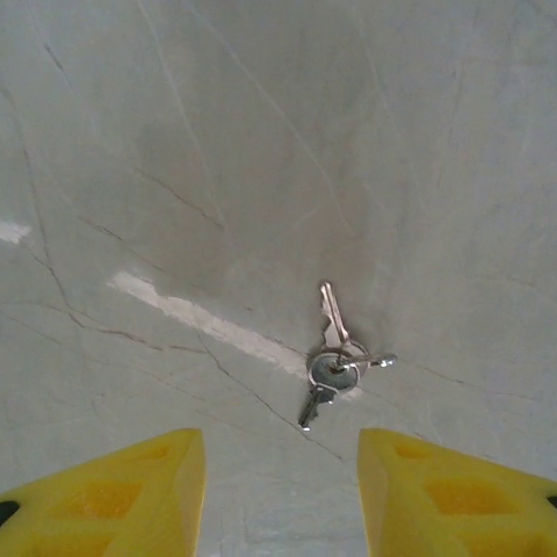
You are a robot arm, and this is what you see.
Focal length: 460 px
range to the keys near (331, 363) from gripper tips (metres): 0.039
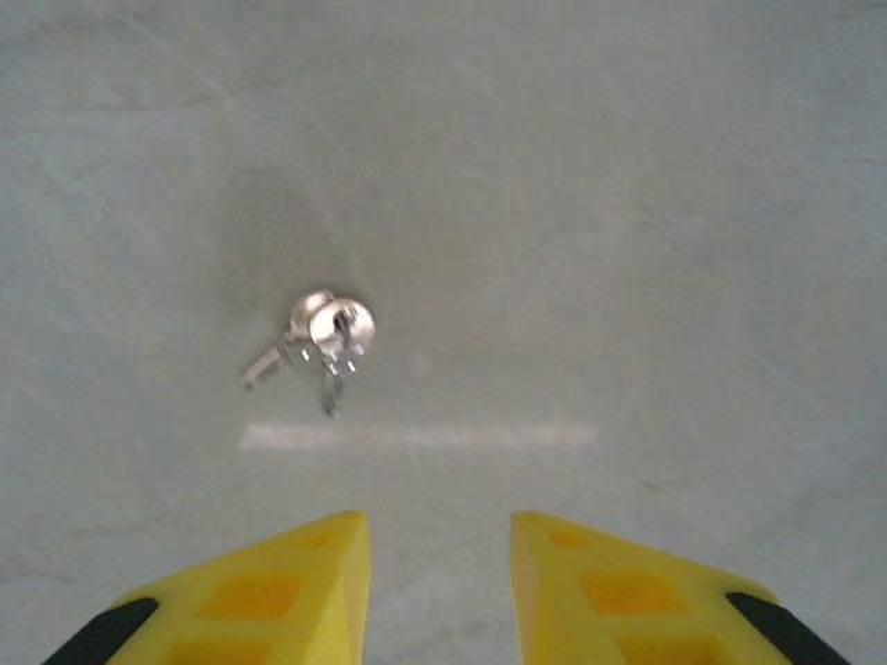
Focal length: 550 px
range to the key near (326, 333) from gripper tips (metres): 0.053
